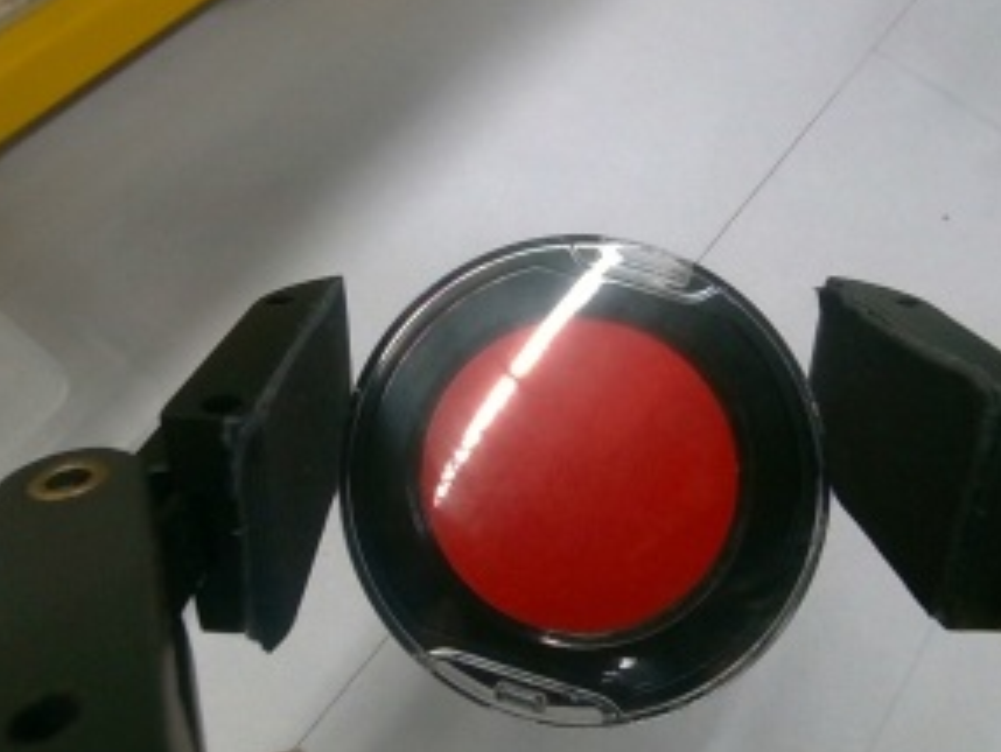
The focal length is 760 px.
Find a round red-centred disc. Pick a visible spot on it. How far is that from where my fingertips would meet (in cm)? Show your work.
Where the fingertips would meet: at (565, 366), depth ≈ 10.8 cm
Round red-centred disc: at (579, 456), depth ≈ 8.7 cm
Ahead = object depth − fingertip depth = 8.7 − 10.8 = -2.1 cm
Right of the fingertips ≈ 0.1 cm
Down from the fingertips ≈ 1.1 cm
Straight-line distance = √(ahead² + right² + down²) = √((-2.1)² + 0.1² + 1.1²) = 2.4 cm
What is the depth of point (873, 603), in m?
0.17
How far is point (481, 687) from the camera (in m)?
0.08
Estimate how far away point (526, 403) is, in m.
0.09
